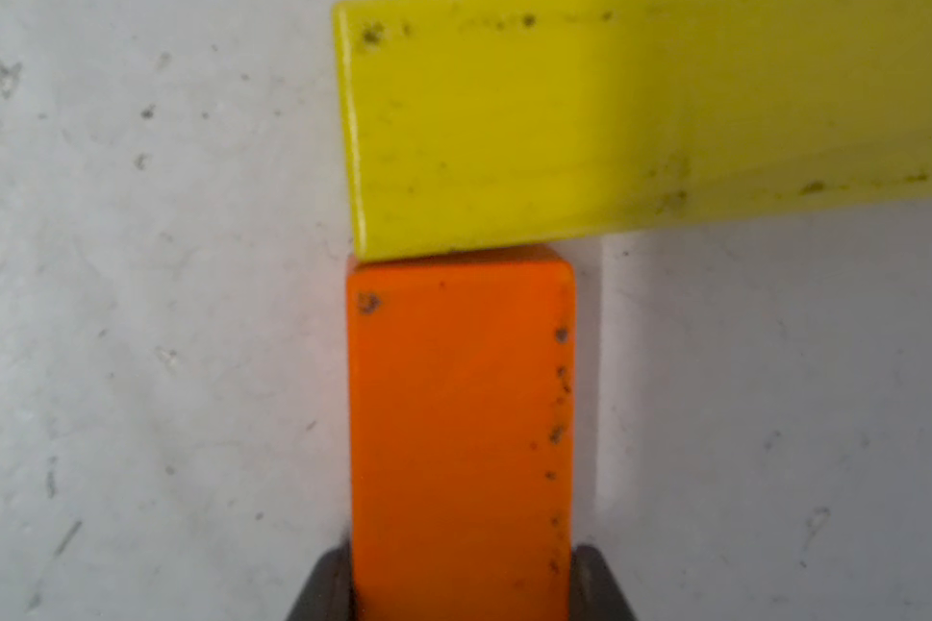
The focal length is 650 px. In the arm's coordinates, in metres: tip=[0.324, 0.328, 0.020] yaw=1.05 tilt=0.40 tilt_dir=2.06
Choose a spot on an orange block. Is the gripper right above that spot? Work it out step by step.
Orange block: at (462, 438)
Spot straight below the gripper: (465, 585)
Offset right in the picture ≈ -0.004 m
Offset up in the picture ≈ 0.027 m
Picture right, in the arm's axes = (cos(yaw), sin(yaw)) = (cos(1.05), sin(1.05)) = (0.498, 0.867)
Picture up, in the arm's axes = (-sin(yaw), cos(yaw)) = (-0.867, 0.498)
Move = offset right × picture right + offset up × picture up = -0.004 × (0.498, 0.867) + 0.027 × (-0.867, 0.498) = (-0.025, 0.010) m
Goal = tip + move = (0.324, 0.328) + (-0.025, 0.010) = (0.299, 0.338) m
Length of the move = √((-0.025)² + 0.010²) = 0.027 m
Lined up (within 0.02 m)? 0.027 ≥ 0.02, so no
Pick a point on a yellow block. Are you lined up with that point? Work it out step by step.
Yellow block: at (670, 118)
Spot straight below the gripper: (465, 585)
Offset right in the picture ≈ 0.022 m
Offset up in the picture ≈ 0.064 m
Picture right, in the arm's axes = (cos(yaw), sin(yaw)) = (cos(1.05), sin(1.05)) = (0.498, 0.867)
Picture up, in the arm's axes = (-sin(yaw), cos(yaw)) = (-0.867, 0.498)
Move = offset right × picture right + offset up × picture up = 0.022 × (0.498, 0.867) + 0.064 × (-0.867, 0.498) = (-0.045, 0.051) m
Goal = tip + move = (0.324, 0.328) + (-0.045, 0.051) = (0.279, 0.379) m
Length of the move = √((-0.045)² + 0.051²) = 0.068 m
Lined up (within 0.02 m)? 0.068 ≥ 0.02, so no
